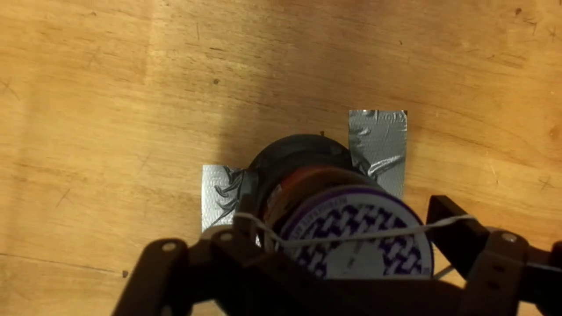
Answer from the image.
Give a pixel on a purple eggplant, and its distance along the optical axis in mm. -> not in the image
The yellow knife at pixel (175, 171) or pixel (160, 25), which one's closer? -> not in this picture
The lid is how far from the camera? (in mm) -> around 132 mm
Locate the elastic and estimate the distance from the camera (mm). -> (363, 236), 131 mm
